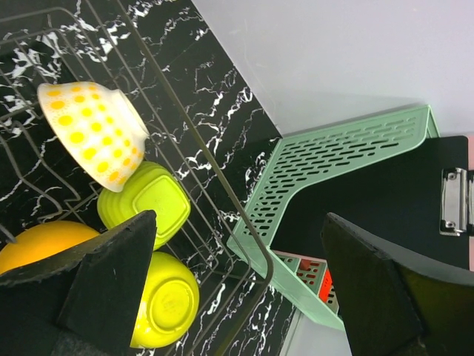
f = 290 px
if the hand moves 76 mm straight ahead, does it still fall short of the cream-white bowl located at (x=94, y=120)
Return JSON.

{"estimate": true}

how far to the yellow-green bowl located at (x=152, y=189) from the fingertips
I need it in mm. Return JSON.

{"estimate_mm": 202}

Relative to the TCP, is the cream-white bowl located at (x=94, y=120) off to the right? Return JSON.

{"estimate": false}

